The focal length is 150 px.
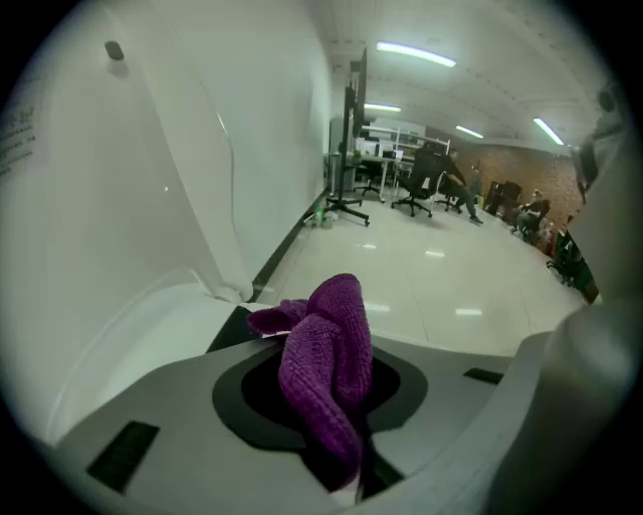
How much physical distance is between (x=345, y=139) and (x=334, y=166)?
1151mm

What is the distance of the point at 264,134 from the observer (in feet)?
2.077

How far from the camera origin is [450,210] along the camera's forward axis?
281.1 centimetres

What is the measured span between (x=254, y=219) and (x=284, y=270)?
41.5cm

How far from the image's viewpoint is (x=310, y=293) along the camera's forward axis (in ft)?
2.780

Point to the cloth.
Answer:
(328, 367)

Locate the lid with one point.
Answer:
(112, 201)

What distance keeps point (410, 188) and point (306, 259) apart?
1904 millimetres

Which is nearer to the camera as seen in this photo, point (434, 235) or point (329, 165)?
point (434, 235)

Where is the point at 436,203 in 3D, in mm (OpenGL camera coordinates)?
(2894, 1304, -3179)

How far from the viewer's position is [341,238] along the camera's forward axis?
4.534 feet

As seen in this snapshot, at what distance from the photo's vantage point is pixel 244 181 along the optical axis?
1.862 feet

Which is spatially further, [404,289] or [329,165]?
[329,165]

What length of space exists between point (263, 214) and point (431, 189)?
2.348 meters

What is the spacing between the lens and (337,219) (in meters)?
1.750

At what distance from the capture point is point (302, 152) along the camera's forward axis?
127.2 centimetres

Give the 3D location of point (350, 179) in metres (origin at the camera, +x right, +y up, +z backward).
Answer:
(0.629, 1.670, -3.103)

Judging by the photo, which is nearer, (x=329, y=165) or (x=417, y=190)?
(x=417, y=190)

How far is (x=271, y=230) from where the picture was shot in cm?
88.2
